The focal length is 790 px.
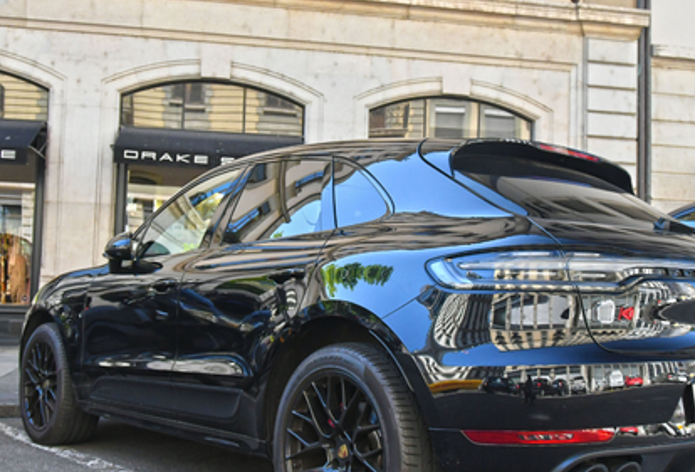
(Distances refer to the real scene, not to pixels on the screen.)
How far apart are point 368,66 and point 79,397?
837cm

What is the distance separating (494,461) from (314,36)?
10.1m

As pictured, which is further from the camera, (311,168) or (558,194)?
(311,168)

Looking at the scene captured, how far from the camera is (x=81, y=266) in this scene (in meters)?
10.9

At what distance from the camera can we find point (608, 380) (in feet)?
7.63

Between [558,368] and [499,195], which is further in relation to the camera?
[499,195]

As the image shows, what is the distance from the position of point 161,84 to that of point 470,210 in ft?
31.5

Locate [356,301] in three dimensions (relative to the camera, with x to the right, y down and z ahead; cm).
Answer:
(3, 22, 270)

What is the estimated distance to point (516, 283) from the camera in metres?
2.37

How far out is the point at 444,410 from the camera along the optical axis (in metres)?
2.38

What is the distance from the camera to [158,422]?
3.72m

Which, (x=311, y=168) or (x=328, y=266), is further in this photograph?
(x=311, y=168)

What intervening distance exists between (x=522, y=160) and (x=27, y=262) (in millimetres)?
9638

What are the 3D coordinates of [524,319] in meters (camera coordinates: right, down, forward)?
(0.53, 0.25, 2.35)

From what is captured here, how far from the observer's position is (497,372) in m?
2.32

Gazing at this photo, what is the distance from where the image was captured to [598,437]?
90.2 inches

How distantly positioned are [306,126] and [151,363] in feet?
27.2

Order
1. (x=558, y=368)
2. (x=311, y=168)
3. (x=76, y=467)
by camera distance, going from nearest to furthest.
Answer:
(x=558, y=368) → (x=311, y=168) → (x=76, y=467)

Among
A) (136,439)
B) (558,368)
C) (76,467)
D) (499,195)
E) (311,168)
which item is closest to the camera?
(558,368)

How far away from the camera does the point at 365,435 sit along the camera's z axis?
2.65 meters

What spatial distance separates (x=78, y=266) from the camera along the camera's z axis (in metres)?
11.1

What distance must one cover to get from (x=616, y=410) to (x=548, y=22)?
35.7ft

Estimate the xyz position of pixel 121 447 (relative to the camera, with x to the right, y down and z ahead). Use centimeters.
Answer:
(-133, 124, 471)
